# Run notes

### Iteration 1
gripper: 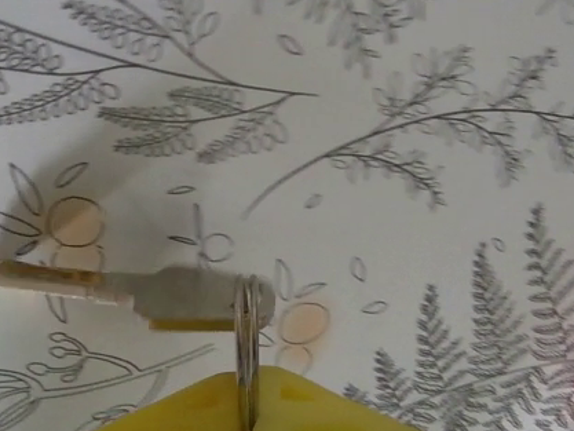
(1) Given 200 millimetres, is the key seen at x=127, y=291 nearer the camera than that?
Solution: Yes.
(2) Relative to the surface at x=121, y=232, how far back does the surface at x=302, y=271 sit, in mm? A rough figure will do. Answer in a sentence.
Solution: The camera's distance to the surface at x=302, y=271 is greater than its distance to the surface at x=121, y=232 by 20 millimetres.
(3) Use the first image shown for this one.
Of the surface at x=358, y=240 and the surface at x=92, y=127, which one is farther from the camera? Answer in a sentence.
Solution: Comparing how far the surface at x=92, y=127 and the surface at x=358, y=240 are from the camera, the farther is the surface at x=358, y=240.

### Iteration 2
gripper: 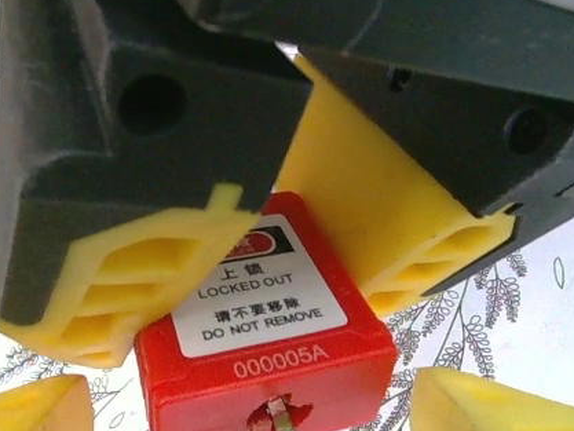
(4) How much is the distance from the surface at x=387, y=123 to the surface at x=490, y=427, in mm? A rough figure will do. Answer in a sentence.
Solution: The estimated distance from the surface at x=490, y=427 to the surface at x=387, y=123 is 48 millimetres.

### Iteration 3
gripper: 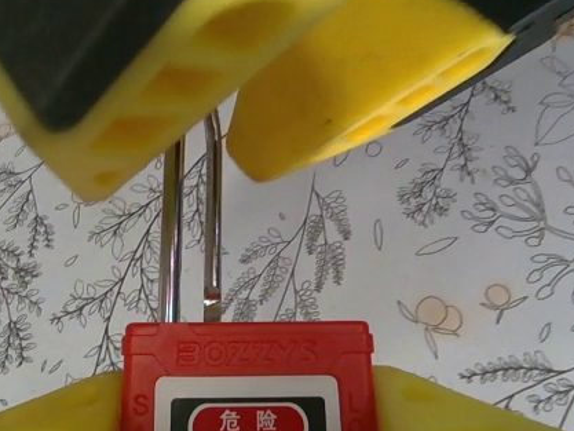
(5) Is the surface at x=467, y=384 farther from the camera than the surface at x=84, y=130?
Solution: Yes.
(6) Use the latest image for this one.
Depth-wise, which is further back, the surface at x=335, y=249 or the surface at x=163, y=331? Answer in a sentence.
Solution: From the camera's viewpoint, the farther of the surface at x=335, y=249 and the surface at x=163, y=331 is the surface at x=335, y=249.
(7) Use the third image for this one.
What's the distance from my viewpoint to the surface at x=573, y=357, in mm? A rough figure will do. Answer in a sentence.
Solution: The distance from the camera to the surface at x=573, y=357 comes out to 158 millimetres.
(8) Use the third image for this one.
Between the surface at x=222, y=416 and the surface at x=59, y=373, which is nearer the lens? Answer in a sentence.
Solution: Of the surface at x=59, y=373 and the surface at x=222, y=416, the one in front from the camera's view is the surface at x=222, y=416.
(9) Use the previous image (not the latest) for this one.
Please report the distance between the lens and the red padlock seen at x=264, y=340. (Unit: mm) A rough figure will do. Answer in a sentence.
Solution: Measured from the camera, the red padlock seen at x=264, y=340 is 81 millimetres away.
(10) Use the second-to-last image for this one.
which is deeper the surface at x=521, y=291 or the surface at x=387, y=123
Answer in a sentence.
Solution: Of the surface at x=521, y=291 and the surface at x=387, y=123, the camera is farther from the surface at x=521, y=291.
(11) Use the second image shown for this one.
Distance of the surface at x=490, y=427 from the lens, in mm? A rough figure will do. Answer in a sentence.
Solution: The z-distance from the camera to the surface at x=490, y=427 is 73 millimetres.
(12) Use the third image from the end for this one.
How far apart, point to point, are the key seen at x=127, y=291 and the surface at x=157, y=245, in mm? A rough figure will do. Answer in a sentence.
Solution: From the key seen at x=127, y=291 to the surface at x=157, y=245 it is 11 millimetres.
